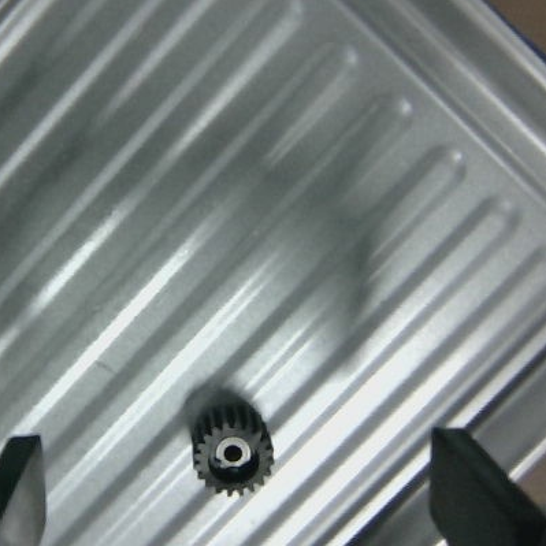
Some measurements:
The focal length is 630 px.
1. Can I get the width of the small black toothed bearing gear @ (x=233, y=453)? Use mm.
Best guess: 21 mm.
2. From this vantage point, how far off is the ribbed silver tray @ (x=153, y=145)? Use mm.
It's 163 mm away.
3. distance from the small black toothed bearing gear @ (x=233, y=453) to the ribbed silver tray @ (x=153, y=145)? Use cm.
Close to 8.4 cm.
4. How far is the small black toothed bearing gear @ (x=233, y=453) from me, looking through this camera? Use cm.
Around 16.7 cm.
